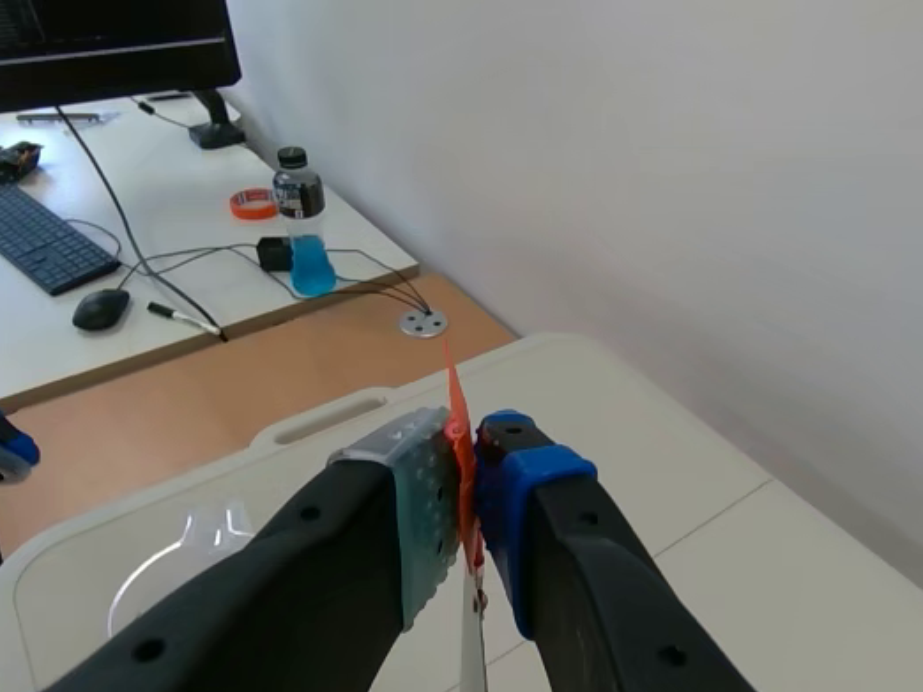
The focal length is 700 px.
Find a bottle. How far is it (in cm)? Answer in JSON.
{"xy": [301, 199], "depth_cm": 99.0}
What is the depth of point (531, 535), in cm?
10.2
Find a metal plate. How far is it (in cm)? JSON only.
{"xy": [418, 326], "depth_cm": 106.9}
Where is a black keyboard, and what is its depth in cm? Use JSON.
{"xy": [61, 261], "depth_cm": 109.7}
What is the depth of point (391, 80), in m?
1.07
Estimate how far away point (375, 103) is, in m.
1.13
